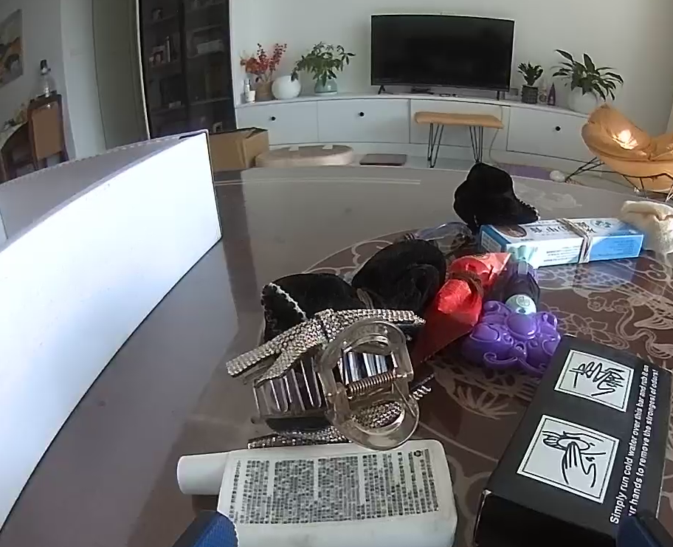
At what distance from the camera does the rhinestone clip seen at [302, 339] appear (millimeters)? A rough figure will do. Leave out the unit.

172

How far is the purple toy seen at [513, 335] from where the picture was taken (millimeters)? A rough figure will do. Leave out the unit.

210

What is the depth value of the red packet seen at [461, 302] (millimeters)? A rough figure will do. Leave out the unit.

233

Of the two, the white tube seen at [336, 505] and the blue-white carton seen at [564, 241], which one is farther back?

blue-white carton

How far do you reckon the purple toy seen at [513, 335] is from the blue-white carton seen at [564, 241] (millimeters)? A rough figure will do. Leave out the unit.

139

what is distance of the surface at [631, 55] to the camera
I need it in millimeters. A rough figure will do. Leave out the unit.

2182

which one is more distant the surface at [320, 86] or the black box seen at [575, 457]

surface at [320, 86]

